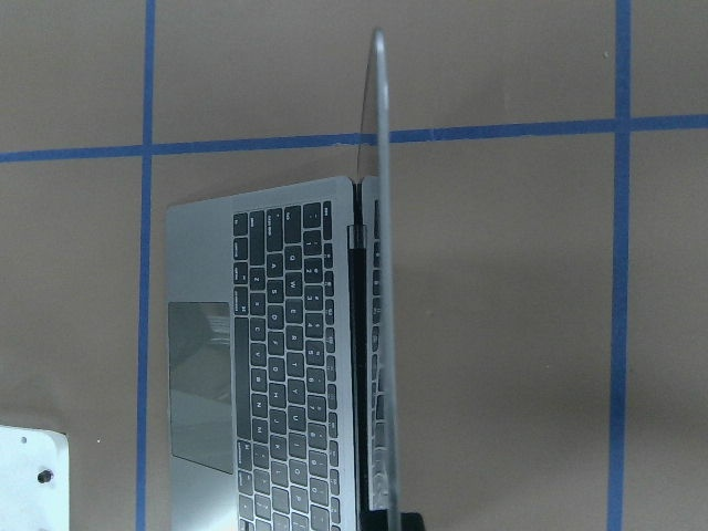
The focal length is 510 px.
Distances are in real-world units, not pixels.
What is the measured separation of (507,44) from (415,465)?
333 millimetres

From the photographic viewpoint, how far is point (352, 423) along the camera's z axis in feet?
1.27

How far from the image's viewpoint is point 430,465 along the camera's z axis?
0.40m

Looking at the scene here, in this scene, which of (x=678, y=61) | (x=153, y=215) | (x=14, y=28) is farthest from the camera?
(x=14, y=28)

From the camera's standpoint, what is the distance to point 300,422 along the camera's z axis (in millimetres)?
410

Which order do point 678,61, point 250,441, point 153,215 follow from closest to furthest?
point 678,61, point 250,441, point 153,215

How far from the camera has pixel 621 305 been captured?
36.9cm

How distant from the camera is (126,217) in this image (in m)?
0.48

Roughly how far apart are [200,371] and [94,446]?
14.0cm

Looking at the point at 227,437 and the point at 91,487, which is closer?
the point at 227,437

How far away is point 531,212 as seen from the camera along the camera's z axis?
38.4 cm

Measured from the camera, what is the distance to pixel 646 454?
1.194ft

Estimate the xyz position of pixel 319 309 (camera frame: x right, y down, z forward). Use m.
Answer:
(-0.027, 0.033, 0.403)

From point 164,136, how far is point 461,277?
297mm

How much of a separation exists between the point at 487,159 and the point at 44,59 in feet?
1.46

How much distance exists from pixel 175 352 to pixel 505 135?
33.6cm

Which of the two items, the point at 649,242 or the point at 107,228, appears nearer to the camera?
the point at 649,242

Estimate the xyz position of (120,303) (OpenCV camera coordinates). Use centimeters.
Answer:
(-22.0, 3.4, 48.2)

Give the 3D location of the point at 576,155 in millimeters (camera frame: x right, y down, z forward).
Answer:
(164, -83, 378)

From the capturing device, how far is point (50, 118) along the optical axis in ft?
1.66

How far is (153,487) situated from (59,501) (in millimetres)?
97

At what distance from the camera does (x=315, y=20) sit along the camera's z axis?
43.4 cm

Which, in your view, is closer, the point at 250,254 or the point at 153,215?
the point at 250,254
